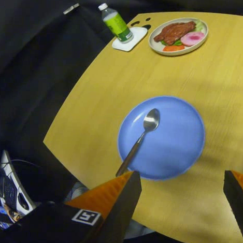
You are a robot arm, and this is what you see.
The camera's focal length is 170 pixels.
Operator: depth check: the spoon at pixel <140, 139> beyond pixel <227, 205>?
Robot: yep
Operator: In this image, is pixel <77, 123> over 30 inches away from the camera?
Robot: nope
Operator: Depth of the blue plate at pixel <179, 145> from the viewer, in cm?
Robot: About 33.4 centimetres.
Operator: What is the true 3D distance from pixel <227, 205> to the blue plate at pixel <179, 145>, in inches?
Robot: They're about 6.8 inches apart.
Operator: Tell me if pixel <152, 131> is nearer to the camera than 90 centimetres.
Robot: yep
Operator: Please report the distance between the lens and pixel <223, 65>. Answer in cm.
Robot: 35.6 centimetres from the camera.
